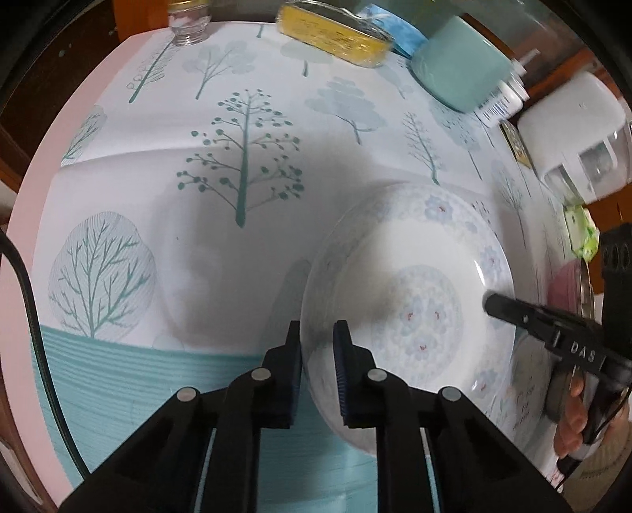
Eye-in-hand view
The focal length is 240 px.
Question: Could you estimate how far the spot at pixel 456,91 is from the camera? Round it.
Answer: 7in

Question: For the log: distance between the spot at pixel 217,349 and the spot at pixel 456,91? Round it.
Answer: 13in

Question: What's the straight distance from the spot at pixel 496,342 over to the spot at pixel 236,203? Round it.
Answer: 8in

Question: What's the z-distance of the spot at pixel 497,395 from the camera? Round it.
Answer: 6in

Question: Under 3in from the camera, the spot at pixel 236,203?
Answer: No

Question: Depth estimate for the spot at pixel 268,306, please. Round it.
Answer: 5in

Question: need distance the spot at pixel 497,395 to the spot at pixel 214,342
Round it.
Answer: 9in

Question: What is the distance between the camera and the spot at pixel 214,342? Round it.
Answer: 4in

